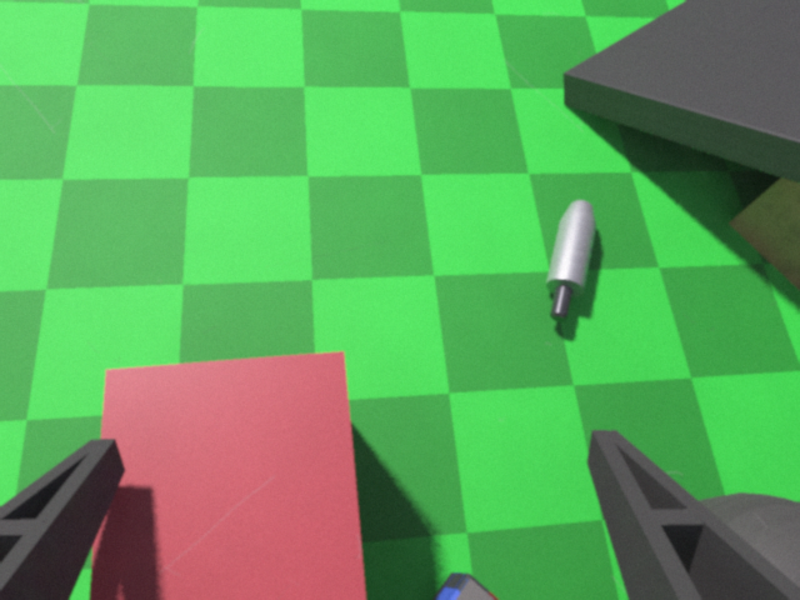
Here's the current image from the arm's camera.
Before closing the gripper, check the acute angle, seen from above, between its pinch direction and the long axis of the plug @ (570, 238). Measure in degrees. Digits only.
72
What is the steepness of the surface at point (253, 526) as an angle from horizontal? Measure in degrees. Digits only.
0
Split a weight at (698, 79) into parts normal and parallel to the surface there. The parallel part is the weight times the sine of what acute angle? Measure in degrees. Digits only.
28
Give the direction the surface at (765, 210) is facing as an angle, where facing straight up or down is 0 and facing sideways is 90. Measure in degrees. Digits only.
90
